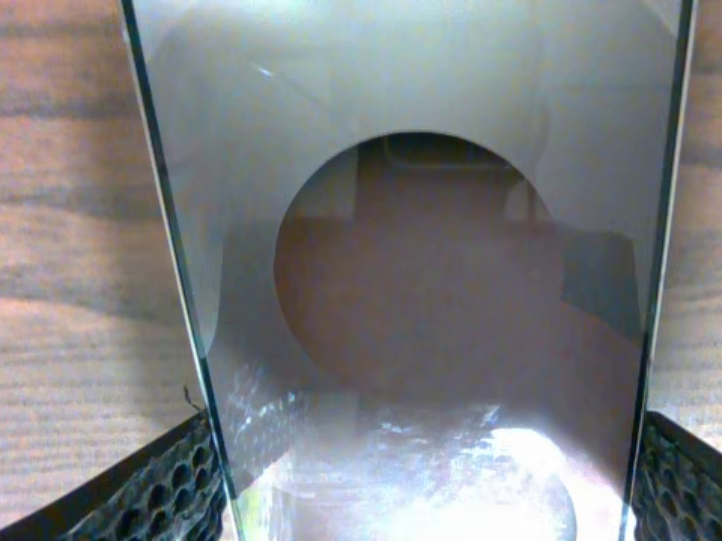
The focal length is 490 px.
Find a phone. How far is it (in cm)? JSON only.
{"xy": [412, 149], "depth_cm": 7.9}
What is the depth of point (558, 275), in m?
0.086
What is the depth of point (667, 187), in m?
0.082
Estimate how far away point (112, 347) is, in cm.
9.1
